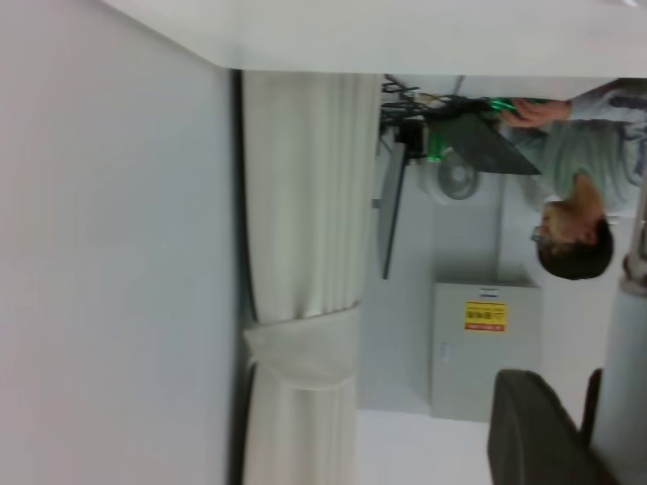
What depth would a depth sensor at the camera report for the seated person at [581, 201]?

Around 2.1 meters

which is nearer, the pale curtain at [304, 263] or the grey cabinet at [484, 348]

The pale curtain

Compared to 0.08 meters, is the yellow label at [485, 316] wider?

Yes

